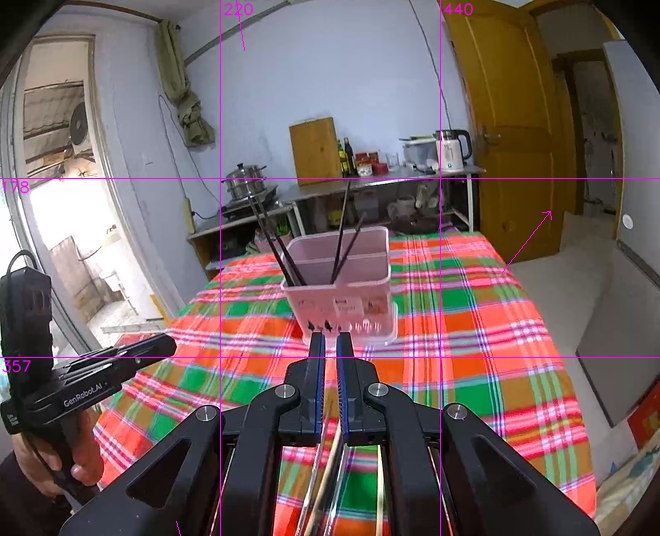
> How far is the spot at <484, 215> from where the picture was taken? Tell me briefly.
About 135.9cm.
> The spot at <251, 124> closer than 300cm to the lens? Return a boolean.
true
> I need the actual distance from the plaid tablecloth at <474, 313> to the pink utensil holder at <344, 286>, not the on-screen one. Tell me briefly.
Estimated: 20.9cm.
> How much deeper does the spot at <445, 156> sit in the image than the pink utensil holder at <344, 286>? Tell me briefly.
by 84.0cm
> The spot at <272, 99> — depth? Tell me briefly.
142.5cm.
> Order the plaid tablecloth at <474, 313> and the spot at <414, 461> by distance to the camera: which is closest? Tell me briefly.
The spot at <414, 461>, by the look of it.
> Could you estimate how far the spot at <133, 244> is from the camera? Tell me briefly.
Approximately 113.6cm.
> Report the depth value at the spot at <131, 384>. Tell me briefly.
It's 36.1cm away.
